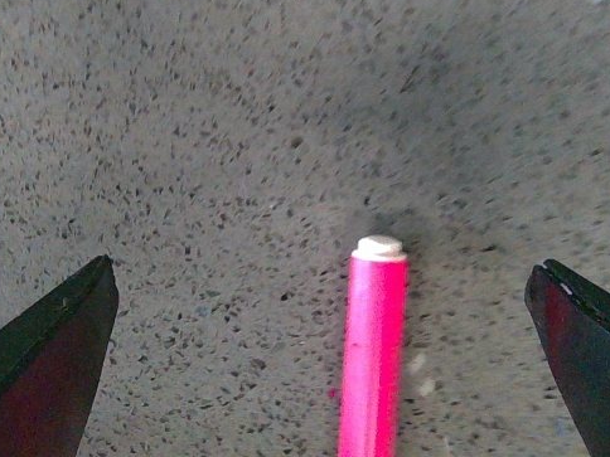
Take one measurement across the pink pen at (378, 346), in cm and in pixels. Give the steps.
Real size ≈ 1.5 cm
Endpoints: (346, 345), (400, 348)
Apparent size = sqrt((400 - 346)^2 + (348 - 345)^2) = 54 px
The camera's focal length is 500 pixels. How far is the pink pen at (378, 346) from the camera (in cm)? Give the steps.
Distance from the camera = focal length * real size / apparent size = 500 * 1.5 / 54 = 13.9 cm
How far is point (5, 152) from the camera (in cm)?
17.9
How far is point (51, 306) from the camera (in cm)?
8.1
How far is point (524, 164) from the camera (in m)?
0.14
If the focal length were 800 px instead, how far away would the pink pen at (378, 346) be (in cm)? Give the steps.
Distance from the camera = focal length * real size / apparent size = 800 * 1.5 / 54 = 22.2 cm
